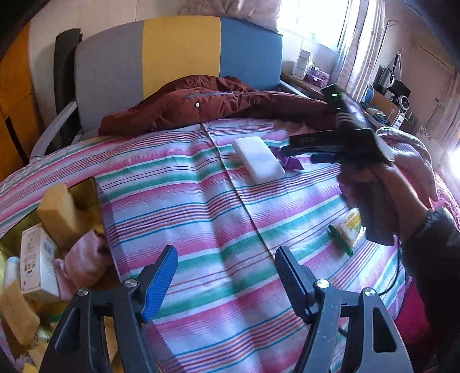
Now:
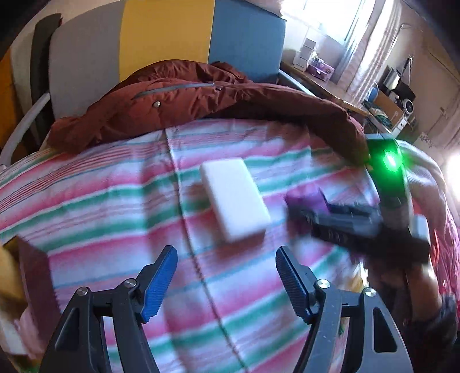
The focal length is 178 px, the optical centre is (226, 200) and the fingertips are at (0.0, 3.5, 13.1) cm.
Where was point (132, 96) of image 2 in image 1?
[181, 97]
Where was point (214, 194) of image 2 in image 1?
[245, 156]
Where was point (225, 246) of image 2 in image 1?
[255, 186]
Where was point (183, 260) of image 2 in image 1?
[228, 193]
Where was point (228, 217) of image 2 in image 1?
[256, 167]
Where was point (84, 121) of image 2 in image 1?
[144, 111]
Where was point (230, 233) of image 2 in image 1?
[258, 178]
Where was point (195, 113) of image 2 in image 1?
[222, 112]
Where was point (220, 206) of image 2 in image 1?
[249, 163]
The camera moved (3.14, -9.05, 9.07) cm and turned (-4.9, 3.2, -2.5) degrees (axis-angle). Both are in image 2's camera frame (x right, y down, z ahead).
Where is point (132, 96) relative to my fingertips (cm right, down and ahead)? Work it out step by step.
Same point in image 1: (181, 97)
Lens distortion: too large to triangulate
Depth ≈ 18.2 cm
Right of the camera ≈ -12.5 cm
Down from the camera ≈ -13.9 cm
From the fingertips = (right, down, depth) - fingertips = (-12.5, -13.9, 18.2) - (0.0, 3.5, 13.1) = (-12.5, -17.4, 5.1) cm
Is that point where the fingertips would close? no
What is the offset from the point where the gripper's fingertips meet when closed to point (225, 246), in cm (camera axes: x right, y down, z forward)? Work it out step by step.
Same point in image 1: (255, 186)
Lens distortion: small
Without the rotation = (255, 186) rotated by (4.9, -3.2, 2.5) degrees = (246, 172)
Disparity in y = 172 - 246 = -74 px
Pixels from centre = 172 - 200 = -28 px
Depth = (focal length · move down - pixels from centre · move ahead) / disparity = (178 · (-9.05) - (-28) · 9.07) / (-74) = (-1610.9 - (-253.96)) / (-74) = -1356.94 / (-74) = 18.3 cm
Right of the camera = (x - centre x) · depth / focal length = (225 - 226) · 18.3 / 178 = -0.1 cm
Down from the camera = (y - centre y) · depth / focal length = (246 - 200) · 18.3 / 178 = 4.7 cm
From the fingertips = (right, down, depth) - fingertips = (-0.1, 4.7, 18.3) - (0.0, 3.5, 13.1) = (-0.1, 1.2, 5.2) cm
Is that point where the fingertips would close? no
